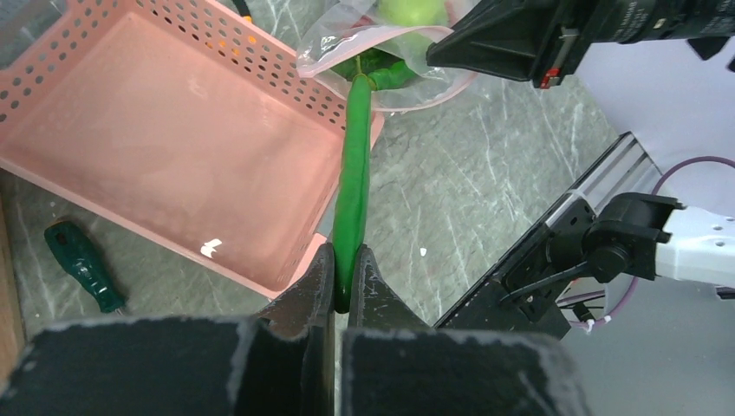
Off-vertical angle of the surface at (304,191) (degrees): 89
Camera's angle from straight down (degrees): 24
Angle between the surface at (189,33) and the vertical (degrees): 5
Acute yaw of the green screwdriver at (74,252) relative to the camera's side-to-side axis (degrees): 53
